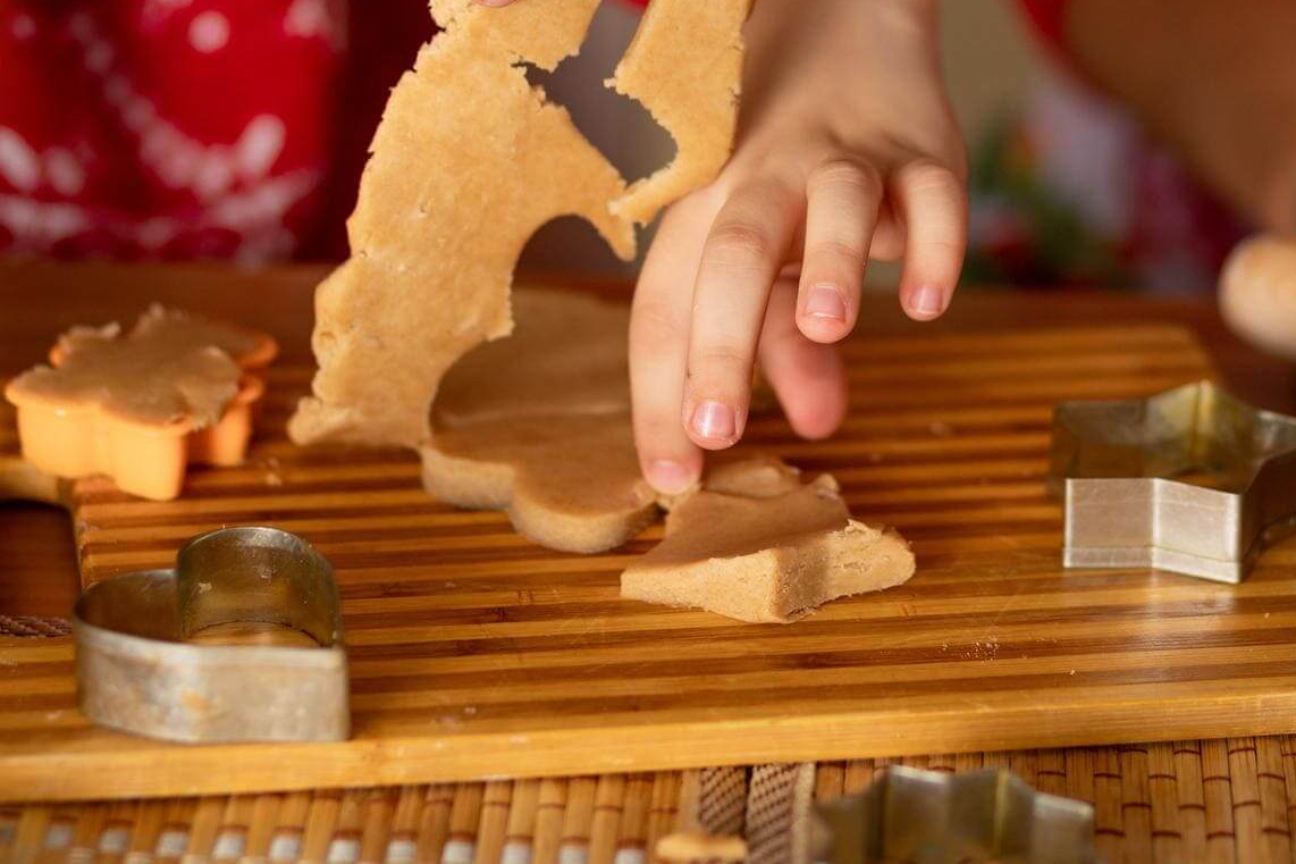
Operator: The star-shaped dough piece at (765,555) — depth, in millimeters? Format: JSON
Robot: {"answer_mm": 720}
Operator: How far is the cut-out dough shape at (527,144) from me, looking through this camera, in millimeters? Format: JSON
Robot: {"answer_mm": 769}
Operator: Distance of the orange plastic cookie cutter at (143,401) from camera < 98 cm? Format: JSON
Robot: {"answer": true}
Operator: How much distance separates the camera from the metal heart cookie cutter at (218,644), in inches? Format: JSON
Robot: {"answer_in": 26.7}
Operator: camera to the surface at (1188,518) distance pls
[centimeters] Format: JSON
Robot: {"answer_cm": 74.6}
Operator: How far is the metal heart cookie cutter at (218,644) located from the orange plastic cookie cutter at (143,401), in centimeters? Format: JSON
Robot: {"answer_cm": 10.7}
